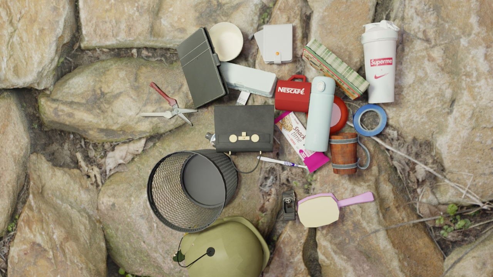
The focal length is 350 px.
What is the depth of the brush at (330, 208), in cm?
105.3
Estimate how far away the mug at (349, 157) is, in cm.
102.4
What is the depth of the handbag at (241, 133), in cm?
103.7
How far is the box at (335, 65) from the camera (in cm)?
99.4
